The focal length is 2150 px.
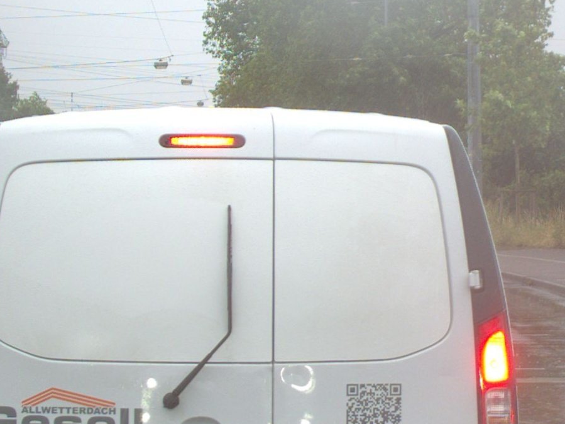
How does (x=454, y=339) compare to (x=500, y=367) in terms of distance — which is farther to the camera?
(x=500, y=367)

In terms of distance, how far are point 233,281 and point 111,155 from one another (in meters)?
0.48

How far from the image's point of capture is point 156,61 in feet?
19.0

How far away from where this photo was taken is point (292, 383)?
18.9 feet

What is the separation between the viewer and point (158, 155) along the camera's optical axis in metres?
5.82

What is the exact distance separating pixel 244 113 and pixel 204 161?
51 cm

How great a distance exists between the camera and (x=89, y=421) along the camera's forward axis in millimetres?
5796

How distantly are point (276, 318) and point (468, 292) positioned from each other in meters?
0.53

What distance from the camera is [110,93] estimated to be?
582 centimetres

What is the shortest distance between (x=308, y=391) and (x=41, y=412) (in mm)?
722

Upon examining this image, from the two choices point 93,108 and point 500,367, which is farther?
point 500,367

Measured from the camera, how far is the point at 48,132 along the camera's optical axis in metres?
5.92

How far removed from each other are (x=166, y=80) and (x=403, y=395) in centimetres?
105

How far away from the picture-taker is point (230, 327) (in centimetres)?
575

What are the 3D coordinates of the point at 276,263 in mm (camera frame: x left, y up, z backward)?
(15, -136, -5791)

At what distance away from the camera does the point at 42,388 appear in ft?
19.0

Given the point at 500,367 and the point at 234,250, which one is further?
the point at 500,367

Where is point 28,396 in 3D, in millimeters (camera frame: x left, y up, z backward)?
(680, -492, -5794)

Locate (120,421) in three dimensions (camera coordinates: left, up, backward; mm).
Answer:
(434, -555, -5770)

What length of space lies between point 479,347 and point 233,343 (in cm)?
67

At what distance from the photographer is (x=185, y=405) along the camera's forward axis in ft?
18.8
